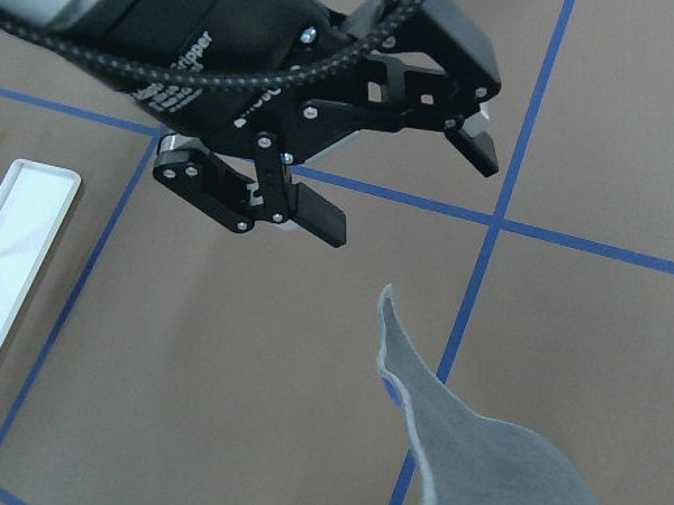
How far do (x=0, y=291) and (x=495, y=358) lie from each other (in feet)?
1.791

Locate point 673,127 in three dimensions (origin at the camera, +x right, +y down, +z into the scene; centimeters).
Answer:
(29.3, -10.9, 50.8)

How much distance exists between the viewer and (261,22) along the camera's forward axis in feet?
0.668

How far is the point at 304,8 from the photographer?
0.211 metres

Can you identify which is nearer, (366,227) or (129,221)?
(366,227)

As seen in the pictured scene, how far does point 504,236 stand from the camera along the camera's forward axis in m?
0.527

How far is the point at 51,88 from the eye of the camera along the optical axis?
2.579 ft

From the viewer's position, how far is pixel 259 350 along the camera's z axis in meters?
0.572

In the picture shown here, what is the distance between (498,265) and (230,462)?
293 mm

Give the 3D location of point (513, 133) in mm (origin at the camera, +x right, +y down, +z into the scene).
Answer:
(166, -112, 555)

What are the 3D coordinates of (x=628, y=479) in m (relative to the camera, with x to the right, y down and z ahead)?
(0.214, 0.167, 0.439)

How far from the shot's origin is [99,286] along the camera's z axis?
65.7 centimetres

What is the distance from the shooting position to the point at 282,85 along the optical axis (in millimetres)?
199

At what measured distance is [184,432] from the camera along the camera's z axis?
0.571 meters

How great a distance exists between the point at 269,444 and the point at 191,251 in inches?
8.43

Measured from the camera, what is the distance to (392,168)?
0.586m

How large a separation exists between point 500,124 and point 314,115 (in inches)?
14.82

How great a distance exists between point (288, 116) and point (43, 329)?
54.0 cm

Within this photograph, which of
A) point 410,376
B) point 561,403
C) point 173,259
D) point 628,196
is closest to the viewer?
point 410,376

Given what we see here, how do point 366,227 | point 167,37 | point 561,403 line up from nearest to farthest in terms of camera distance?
point 167,37 < point 561,403 < point 366,227

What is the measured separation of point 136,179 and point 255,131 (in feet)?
1.627

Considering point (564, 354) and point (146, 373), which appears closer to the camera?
point (564, 354)

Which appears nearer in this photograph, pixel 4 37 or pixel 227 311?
pixel 227 311
